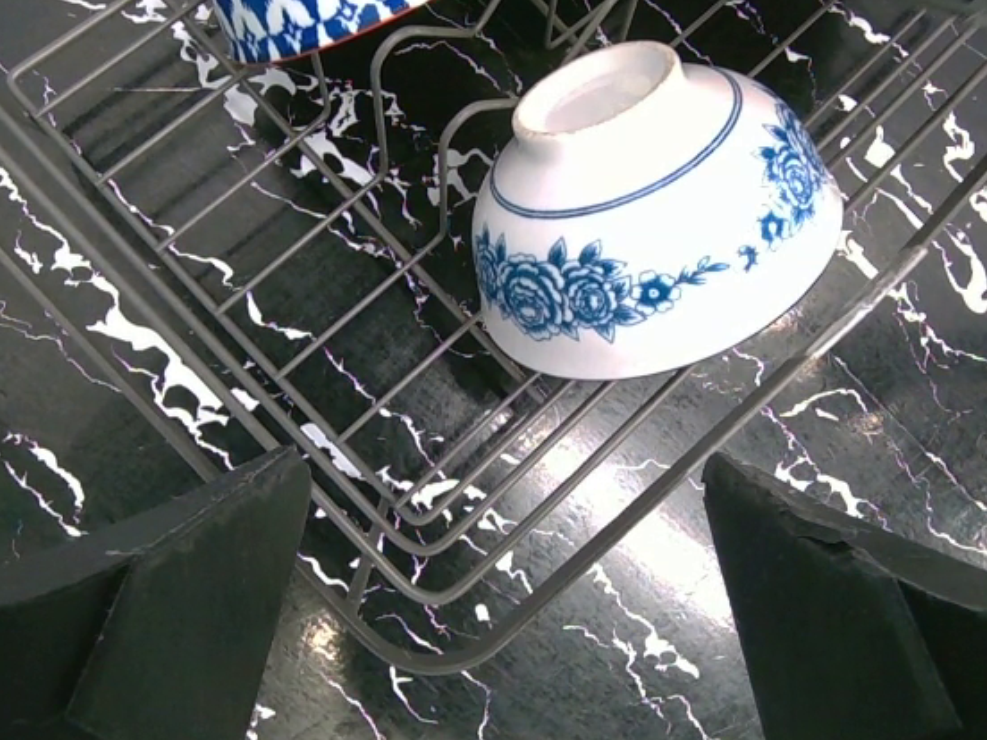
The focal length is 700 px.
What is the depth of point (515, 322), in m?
0.21
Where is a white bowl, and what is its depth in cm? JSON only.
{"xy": [660, 204], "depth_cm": 17.4}
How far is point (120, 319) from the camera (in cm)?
25.1
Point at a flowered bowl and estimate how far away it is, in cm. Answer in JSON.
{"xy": [286, 0], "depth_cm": 18.6}
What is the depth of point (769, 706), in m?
0.11
